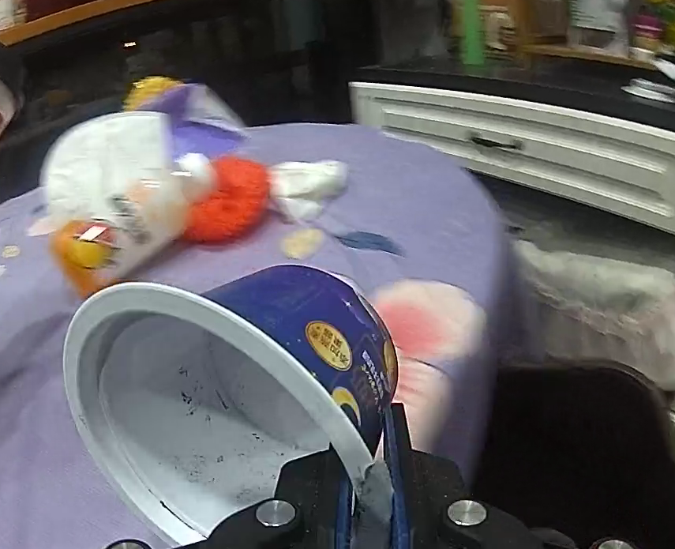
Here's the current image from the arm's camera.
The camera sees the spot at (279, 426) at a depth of 134 mm.
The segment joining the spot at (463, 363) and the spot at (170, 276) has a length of 232 mm.
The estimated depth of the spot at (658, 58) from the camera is 679 mm.
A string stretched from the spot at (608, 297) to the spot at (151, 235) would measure 664 mm.
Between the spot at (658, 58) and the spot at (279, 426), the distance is 921 mm.
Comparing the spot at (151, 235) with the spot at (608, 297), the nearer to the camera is the spot at (151, 235).
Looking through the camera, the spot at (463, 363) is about 241 mm away.
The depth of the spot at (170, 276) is 361 mm.
